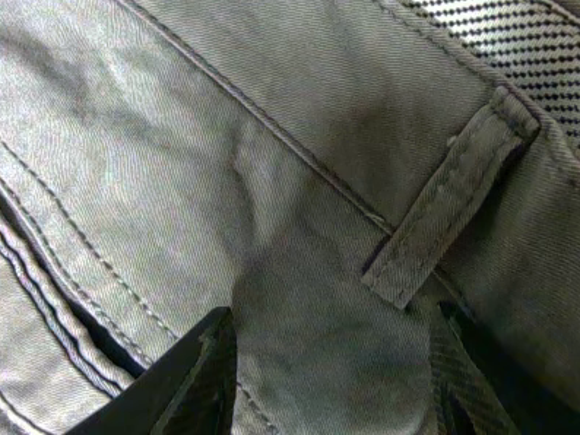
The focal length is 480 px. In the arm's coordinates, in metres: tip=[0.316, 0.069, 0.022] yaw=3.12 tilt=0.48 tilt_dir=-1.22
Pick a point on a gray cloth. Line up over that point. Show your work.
Gray cloth: pixel (86, 133)
Spot straight below the gripper: (340, 323)
Error right in the image ≈ -0.075 m
Error up in the image ≈ 0.045 m
Image right, in the arm's axes = (cos(yaw), sin(yaw)) = (cos(3.12), sin(3.12)) = (-1.000, 0.022)
Image up, in the arm's axes = (-sin(yaw), cos(yaw)) = (-0.022, -1.000)
Move = error right × image right + error up × image up = -0.075 × (-1.000, 0.022) + 0.045 × (-0.022, -1.000) = (0.074, -0.047) m
Target = tip + move = (0.316, 0.069) + (0.074, -0.047) = (0.390, 0.022) m
Length of the move = √(0.074² + (-0.047)²) = 0.088 m
Lined up before the move (within 0.02 m)? 0.088 ≥ 0.02, so no
